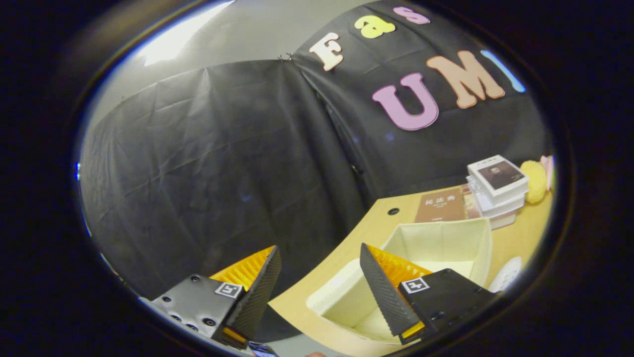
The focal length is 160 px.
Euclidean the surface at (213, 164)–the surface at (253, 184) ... 0.210 m
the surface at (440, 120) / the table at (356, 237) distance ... 0.801 m
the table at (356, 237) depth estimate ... 0.635 m
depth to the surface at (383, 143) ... 0.929 m
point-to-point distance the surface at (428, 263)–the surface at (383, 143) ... 0.838 m
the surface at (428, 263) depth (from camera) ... 0.270 m
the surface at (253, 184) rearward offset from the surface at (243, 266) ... 0.583 m
